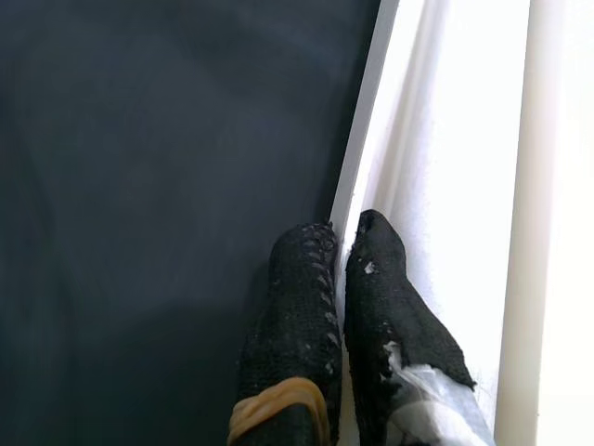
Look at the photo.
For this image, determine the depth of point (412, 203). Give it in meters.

0.105 m.

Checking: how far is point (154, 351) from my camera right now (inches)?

3.8 in.

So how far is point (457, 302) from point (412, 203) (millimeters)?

28 mm.

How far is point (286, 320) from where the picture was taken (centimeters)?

6.1 cm.

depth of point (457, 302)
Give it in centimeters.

9.6 cm.

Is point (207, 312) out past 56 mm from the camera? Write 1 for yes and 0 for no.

1

